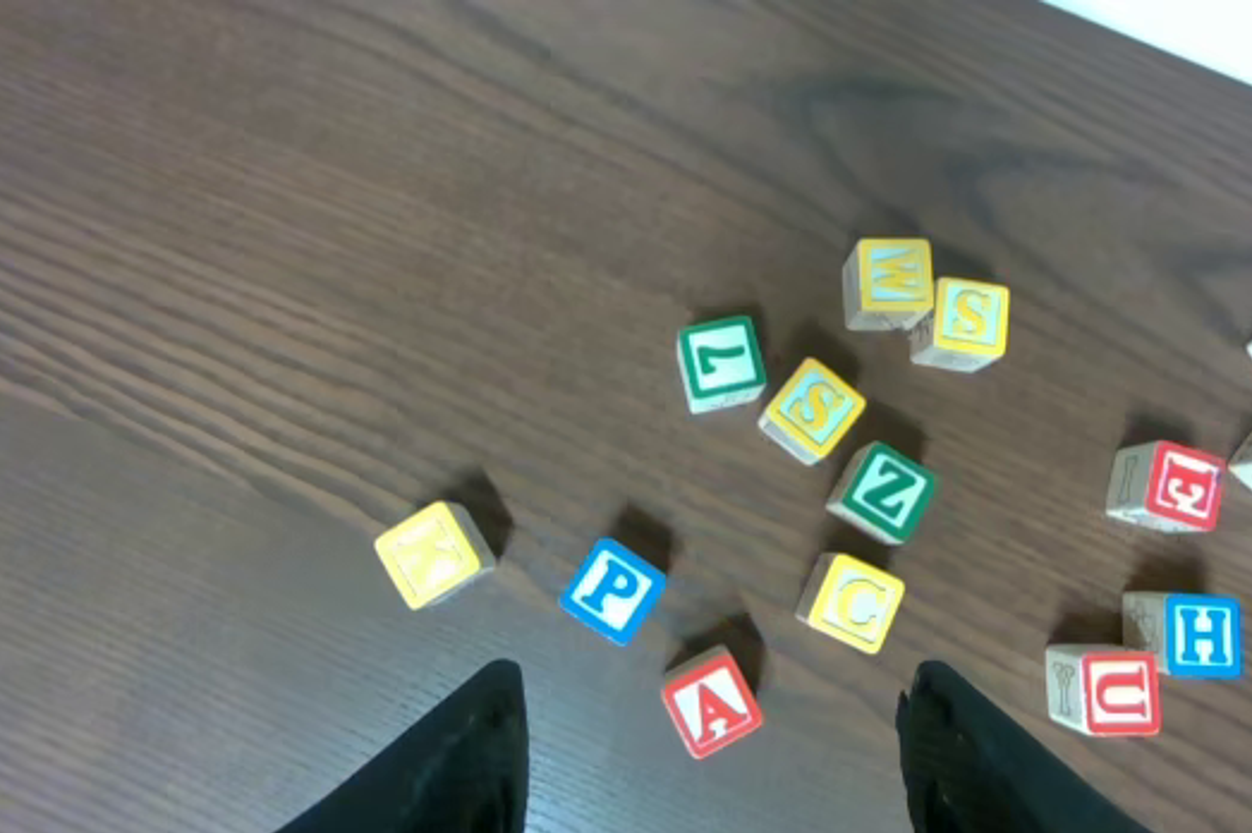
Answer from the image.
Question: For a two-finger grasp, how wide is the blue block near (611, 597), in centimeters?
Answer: roughly 3.0 centimeters

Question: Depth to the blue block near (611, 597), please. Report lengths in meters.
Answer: roughly 0.292 meters

